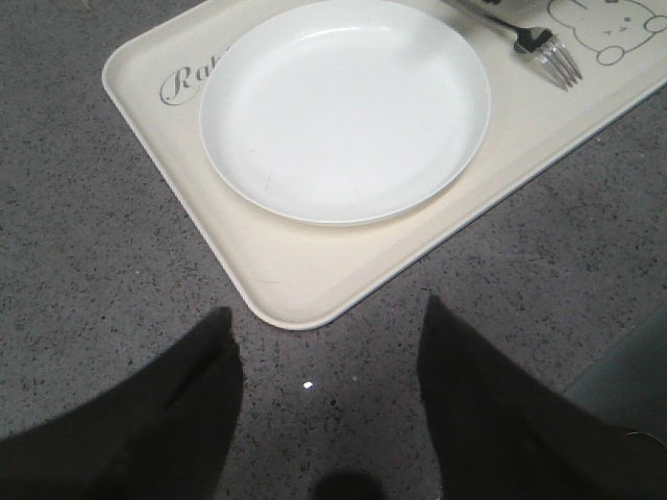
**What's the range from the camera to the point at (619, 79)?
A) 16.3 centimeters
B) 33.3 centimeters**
B) 33.3 centimeters

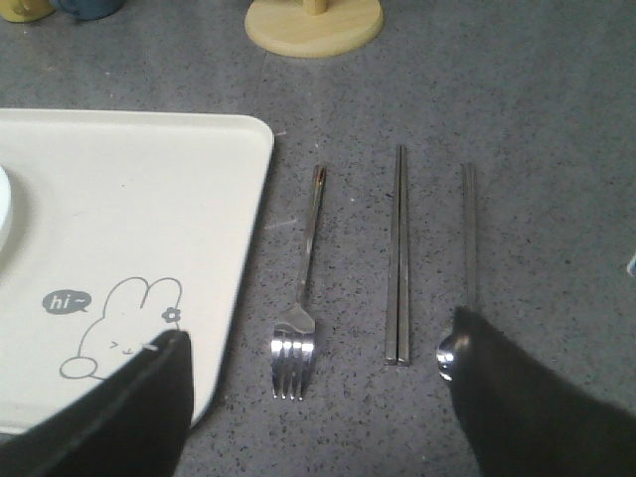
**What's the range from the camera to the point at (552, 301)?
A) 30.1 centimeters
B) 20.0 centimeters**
A) 30.1 centimeters

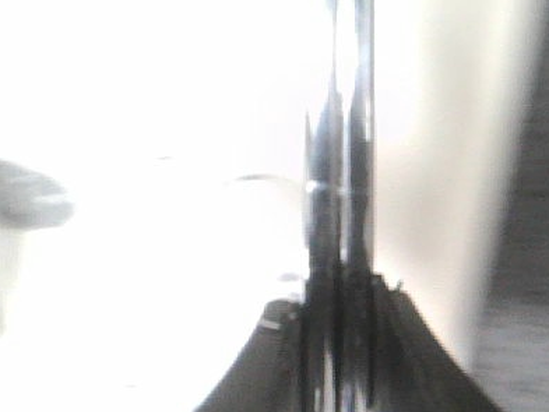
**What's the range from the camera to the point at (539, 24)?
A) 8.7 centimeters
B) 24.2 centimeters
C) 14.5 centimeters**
C) 14.5 centimeters

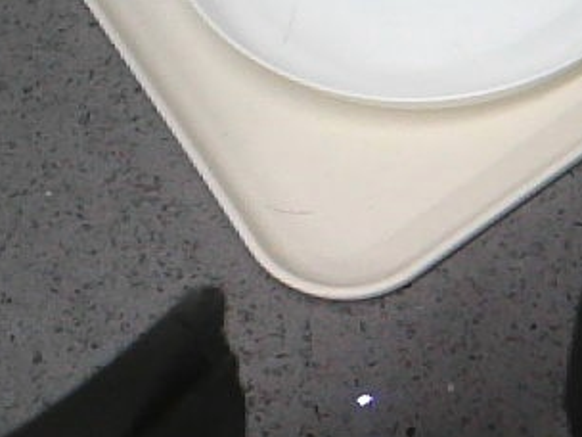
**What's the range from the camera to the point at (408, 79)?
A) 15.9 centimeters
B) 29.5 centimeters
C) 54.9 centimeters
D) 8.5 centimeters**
B) 29.5 centimeters

